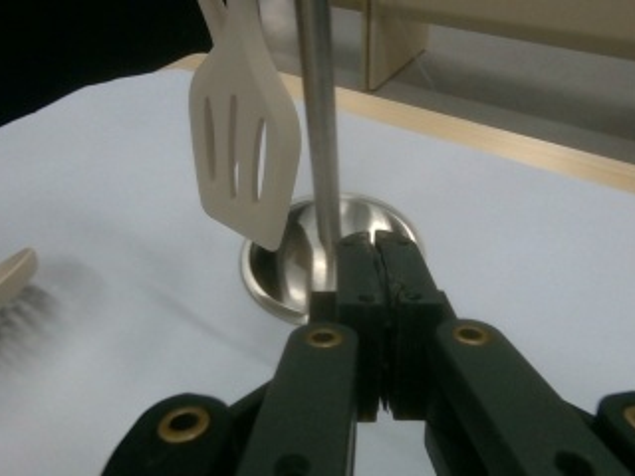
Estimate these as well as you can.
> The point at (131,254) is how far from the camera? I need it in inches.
Somewhere near 14.4 in.
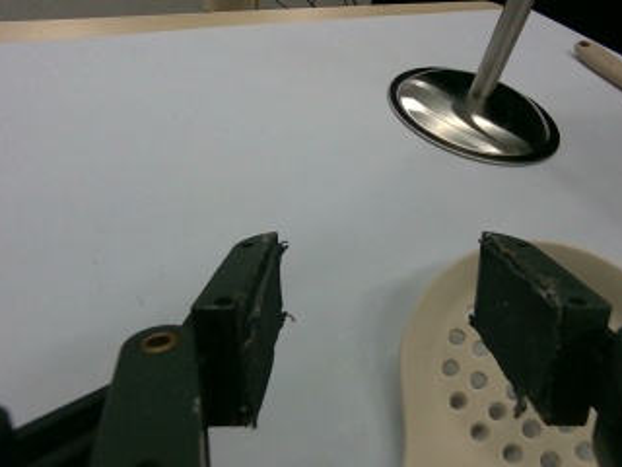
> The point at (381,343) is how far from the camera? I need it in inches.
Somewhere near 7.4 in.
